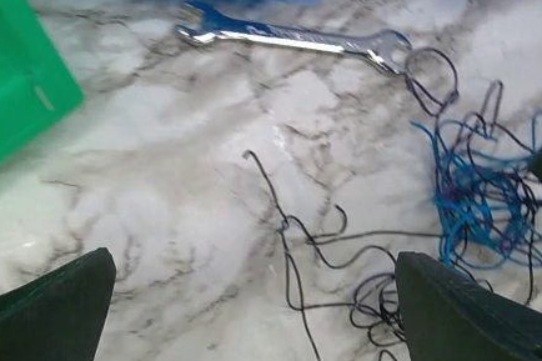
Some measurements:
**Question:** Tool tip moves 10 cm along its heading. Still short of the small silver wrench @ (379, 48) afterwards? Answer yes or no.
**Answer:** yes

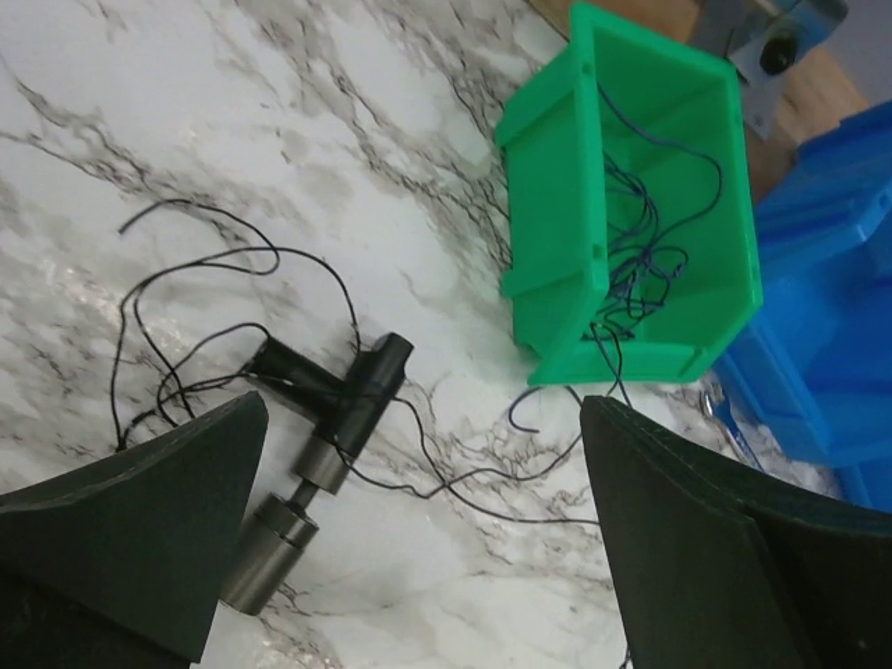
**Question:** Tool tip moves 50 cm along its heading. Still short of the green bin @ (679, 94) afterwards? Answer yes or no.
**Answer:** no

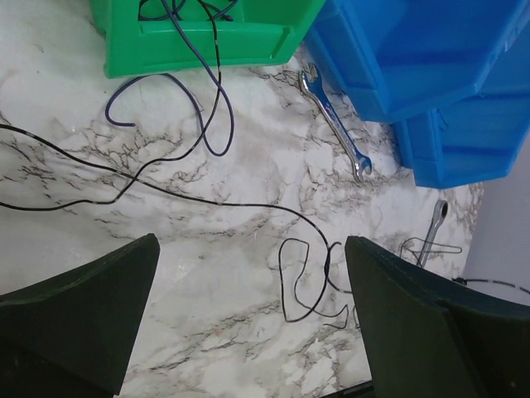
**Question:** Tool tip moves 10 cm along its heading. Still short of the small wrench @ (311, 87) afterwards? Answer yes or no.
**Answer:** yes

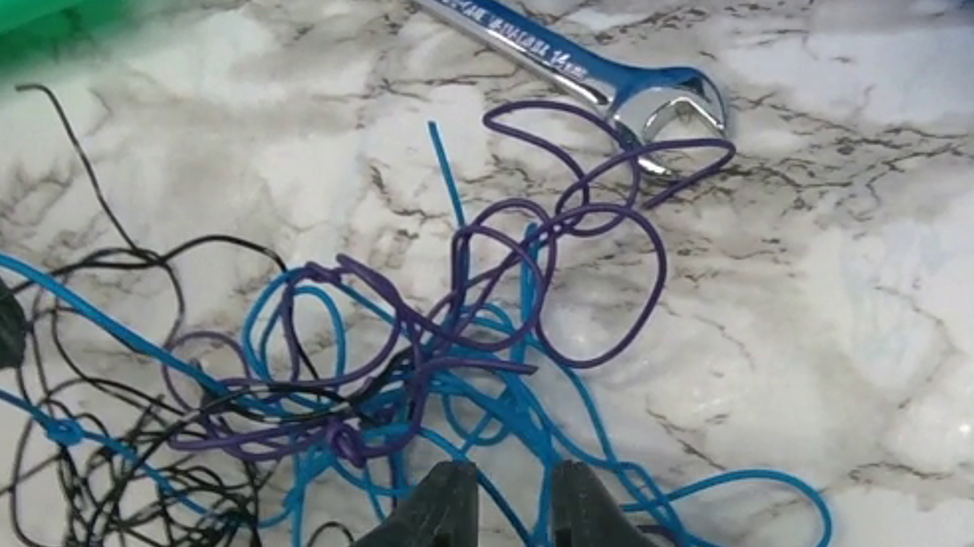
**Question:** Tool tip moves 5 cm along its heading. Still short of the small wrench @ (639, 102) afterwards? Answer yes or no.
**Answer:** yes

